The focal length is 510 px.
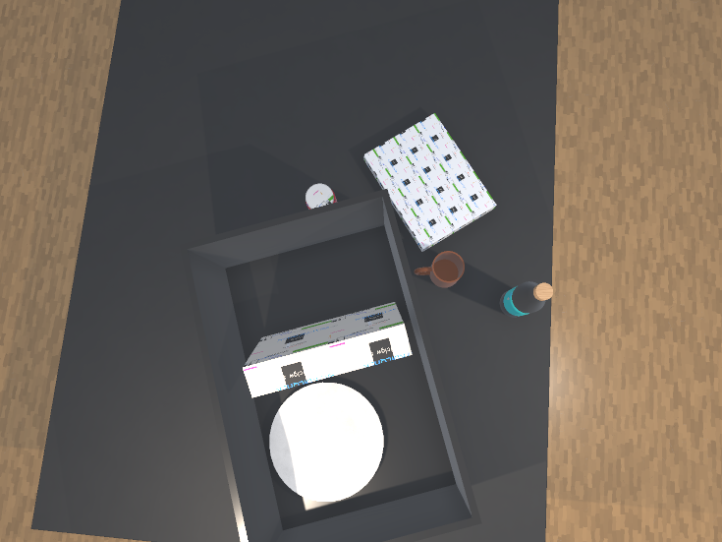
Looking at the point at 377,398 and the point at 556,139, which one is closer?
the point at 377,398

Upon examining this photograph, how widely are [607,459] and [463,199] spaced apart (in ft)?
3.579

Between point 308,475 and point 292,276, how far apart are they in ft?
1.398

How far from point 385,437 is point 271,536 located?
0.292 meters

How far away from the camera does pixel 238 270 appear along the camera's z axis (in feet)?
3.792

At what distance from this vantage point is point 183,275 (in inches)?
45.85

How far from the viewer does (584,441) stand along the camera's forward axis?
164.8cm

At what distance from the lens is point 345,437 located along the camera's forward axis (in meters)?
1.081

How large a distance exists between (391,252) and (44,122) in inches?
62.55

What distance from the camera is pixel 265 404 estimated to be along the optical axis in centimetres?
110.5

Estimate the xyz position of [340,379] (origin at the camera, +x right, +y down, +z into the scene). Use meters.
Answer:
(-0.045, 0.235, 1.104)

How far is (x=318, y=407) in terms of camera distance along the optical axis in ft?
3.588

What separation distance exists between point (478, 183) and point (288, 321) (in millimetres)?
523

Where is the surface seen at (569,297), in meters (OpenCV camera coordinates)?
(0.712, 0.091, 1.723)

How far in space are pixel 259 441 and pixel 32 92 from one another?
5.661 feet

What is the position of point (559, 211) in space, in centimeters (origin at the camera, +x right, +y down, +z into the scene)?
(69.7, -20.7, 177.1)

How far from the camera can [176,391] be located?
1.124 m

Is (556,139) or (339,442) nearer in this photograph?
(339,442)

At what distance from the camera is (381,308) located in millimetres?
1077

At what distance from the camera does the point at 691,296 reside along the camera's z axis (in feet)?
5.573
